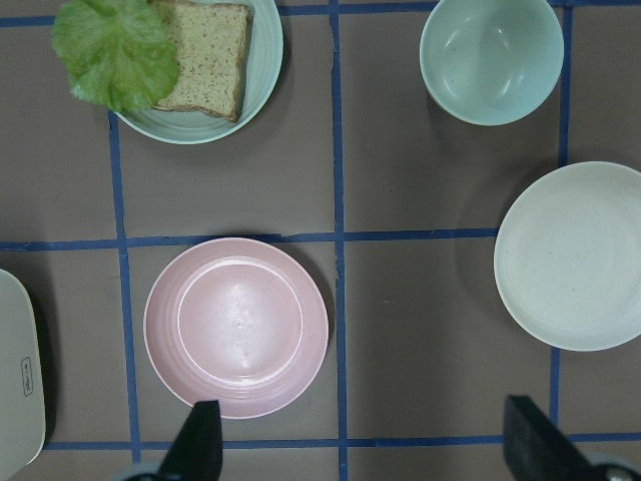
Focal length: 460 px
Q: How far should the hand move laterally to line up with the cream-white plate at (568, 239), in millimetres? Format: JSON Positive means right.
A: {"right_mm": 253}
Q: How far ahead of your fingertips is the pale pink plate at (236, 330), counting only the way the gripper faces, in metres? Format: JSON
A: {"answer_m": 0.361}
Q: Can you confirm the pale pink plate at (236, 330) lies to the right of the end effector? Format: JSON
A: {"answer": false}
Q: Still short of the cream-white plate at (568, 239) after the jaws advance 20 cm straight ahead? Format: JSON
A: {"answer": true}
